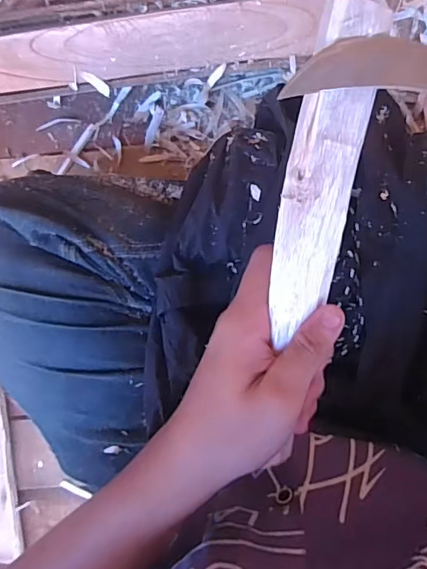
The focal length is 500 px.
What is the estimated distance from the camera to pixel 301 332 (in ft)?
0.865

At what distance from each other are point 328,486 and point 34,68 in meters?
0.498

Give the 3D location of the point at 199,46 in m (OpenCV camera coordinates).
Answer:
(-0.015, -0.248, 0.503)

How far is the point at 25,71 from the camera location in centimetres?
54.5

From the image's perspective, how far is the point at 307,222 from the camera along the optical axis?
24.4 cm

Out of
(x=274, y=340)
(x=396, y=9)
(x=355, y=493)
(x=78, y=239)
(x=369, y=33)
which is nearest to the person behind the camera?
(x=369, y=33)

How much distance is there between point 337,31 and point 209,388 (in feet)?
0.613

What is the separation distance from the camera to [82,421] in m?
0.434

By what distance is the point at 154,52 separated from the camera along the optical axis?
0.513 meters

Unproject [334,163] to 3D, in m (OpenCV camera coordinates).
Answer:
(0.059, -0.059, 0.236)

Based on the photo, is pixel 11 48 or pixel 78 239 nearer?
pixel 78 239

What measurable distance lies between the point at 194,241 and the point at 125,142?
0.247 metres

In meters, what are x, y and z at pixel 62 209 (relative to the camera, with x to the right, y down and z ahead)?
(-0.117, -0.060, 0.399)

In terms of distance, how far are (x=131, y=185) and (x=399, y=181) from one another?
9.07 inches

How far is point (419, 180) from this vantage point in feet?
1.277

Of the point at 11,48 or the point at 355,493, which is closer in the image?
the point at 355,493

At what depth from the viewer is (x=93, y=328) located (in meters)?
0.402

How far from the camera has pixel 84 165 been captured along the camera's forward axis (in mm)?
596

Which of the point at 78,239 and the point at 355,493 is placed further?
the point at 78,239

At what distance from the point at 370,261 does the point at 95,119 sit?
0.368 metres

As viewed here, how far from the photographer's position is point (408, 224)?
15.29 inches

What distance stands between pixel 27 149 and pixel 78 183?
8.51 inches

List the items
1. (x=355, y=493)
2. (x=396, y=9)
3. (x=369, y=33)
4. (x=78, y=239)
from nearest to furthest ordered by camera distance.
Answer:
(x=369, y=33), (x=355, y=493), (x=78, y=239), (x=396, y=9)
